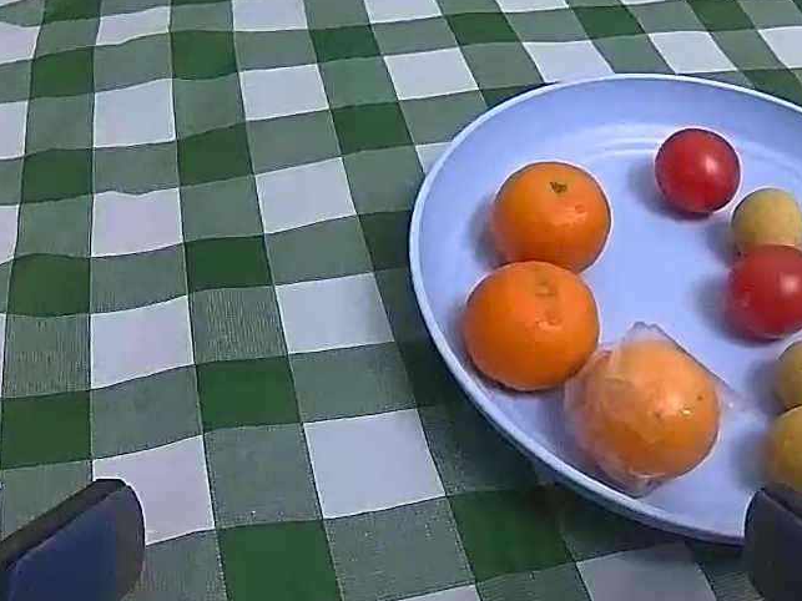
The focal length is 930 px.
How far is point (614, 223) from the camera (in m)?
0.320
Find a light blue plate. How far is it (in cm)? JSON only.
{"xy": [665, 263], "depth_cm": 30.9}
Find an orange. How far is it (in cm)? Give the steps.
Position in the image: (526, 319)
Edge pixels: (462, 326), (598, 326)
Size in pixels = 598 - 462 = 136 px
Real size ≈ 3.8 cm
Distance from the camera = focal length * real size / size in pixels = 930 * 3.8 / 136 = 26.0 cm
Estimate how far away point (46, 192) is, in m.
0.317
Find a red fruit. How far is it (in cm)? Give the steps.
Position in the image: (694, 162)
Edge pixels: (696, 129), (696, 215)
Size in pixels = 215 - 129 = 86 px
Real size ≈ 3.1 cm
Distance from the camera = focal length * real size / size in pixels = 930 * 3.1 / 86 = 33.5 cm
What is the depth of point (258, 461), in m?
0.244
